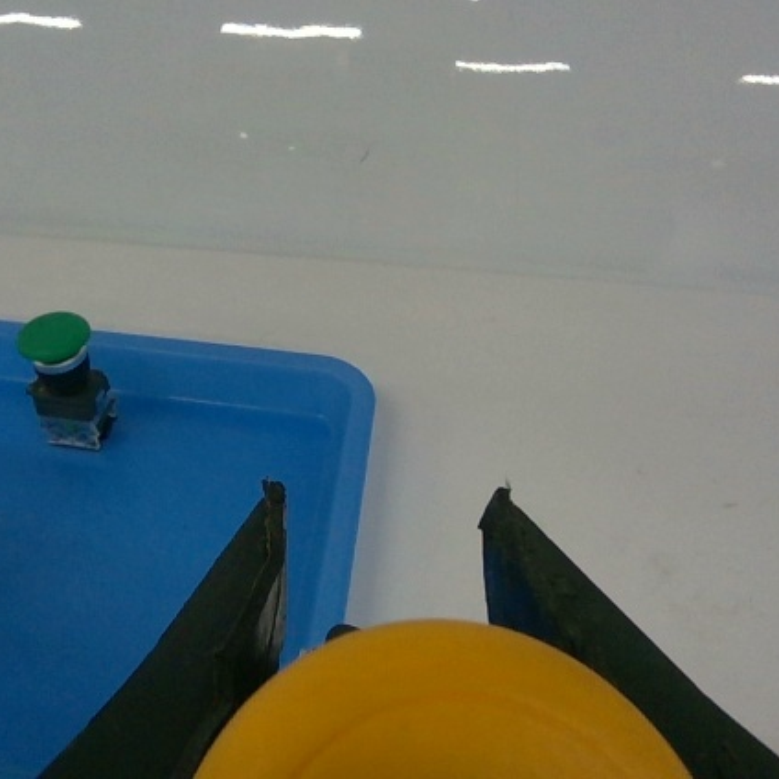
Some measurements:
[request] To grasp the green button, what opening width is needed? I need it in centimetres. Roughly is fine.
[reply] 4 cm
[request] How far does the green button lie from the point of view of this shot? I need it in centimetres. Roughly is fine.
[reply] 38 cm
